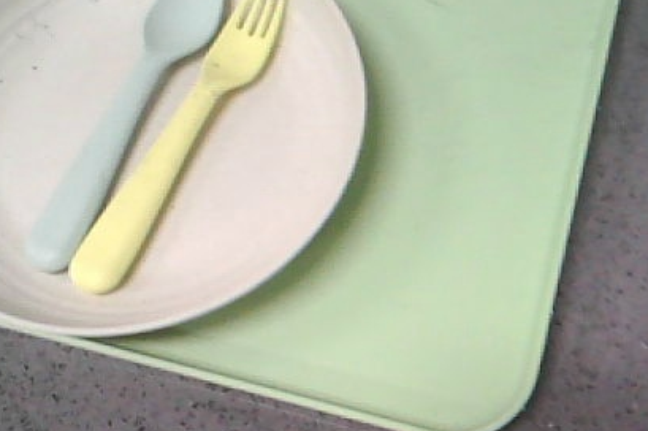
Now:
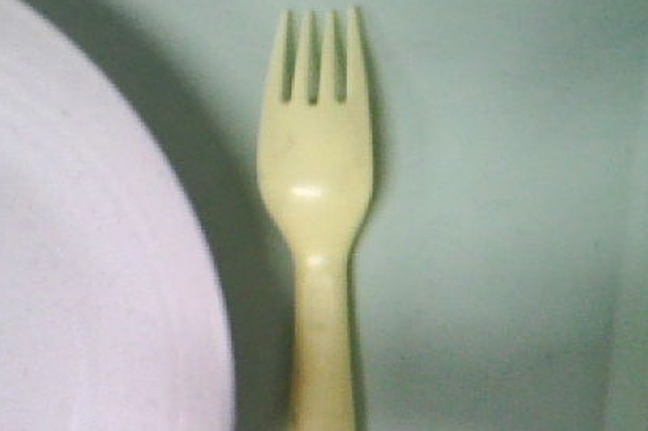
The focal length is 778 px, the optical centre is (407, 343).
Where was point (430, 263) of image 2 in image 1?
[463, 132]
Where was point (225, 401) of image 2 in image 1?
[354, 142]
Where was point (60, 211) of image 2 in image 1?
[280, 75]
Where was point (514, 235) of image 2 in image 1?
[508, 125]
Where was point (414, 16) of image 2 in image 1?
[473, 27]
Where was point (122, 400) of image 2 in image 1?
[288, 165]
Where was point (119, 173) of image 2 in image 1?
[318, 57]
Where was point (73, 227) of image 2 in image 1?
[284, 83]
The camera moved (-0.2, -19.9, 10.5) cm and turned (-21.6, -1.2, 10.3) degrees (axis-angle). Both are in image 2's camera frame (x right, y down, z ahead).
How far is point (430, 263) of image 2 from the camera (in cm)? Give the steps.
In image 1: (463, 132)
Lens distortion: small
With the camera's turn undone = (463, 132) rotated by (21.6, 1.2, -10.3) degrees = (416, -248)
Disparity in y = -248 - 263 = -511 px
Pixels from centre = -248 - 343 = -591 px
Depth = (focal length * move down - pixels from centre * move ahead) / disparity = (778 * (-19.9) - (-591) * 10.5) / (-511) = (-15482.2 - (-6205.5)) / (-511) = -9276.7 / (-511) = 18.2 cm
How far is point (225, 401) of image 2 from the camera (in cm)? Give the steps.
In image 1: (354, 142)
Lens distortion: small
With the camera's turn undone = (354, 142) rotated by (21.6, 1.2, -10.3) degrees = (290, -206)
Disparity in y = -206 - 401 = -607 px
Pixels from centre = -206 - 343 = -549 px
Depth = (focal length * move down - pixels from centre * move ahead) / disparity = (778 * (-19.9) - (-549) * 10.5) / (-607) = (-15482.2 - (-5764.5)) / (-607) = -9717.7 / (-607) = 16.0 cm
